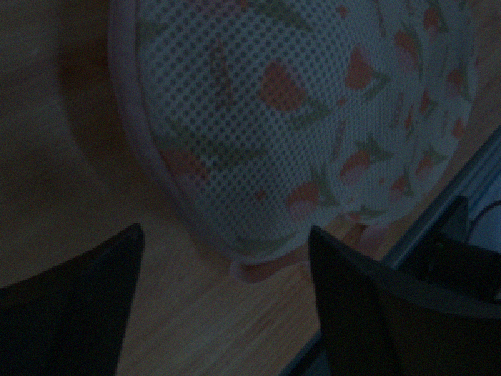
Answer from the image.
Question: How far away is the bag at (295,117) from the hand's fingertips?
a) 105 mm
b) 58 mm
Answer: b

